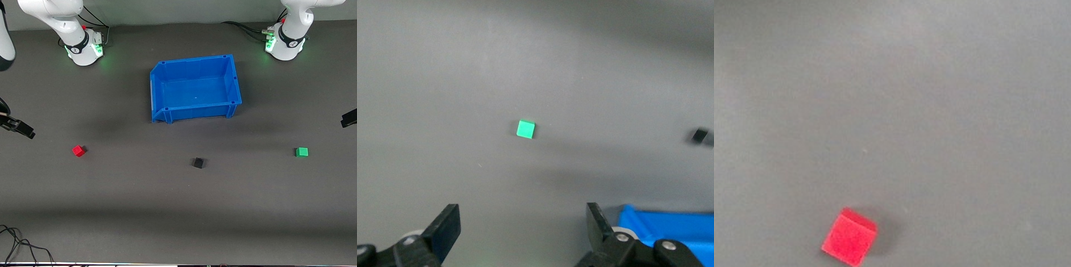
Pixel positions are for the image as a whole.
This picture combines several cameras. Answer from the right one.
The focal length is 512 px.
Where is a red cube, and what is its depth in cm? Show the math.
Position in the image: (849, 236)
Opposite edges: (838, 261), (863, 215)
Span in pixels = sqrt((863 - 838)**2 + (261 - 215)**2) = 52 px
Real span ~ 4.6 cm
Distance = focal length * real span / span in pixels = 512 * 4.6 / 52 = 45.3 cm
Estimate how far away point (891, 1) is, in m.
0.452
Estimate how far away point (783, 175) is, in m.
0.467
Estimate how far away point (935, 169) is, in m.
0.462
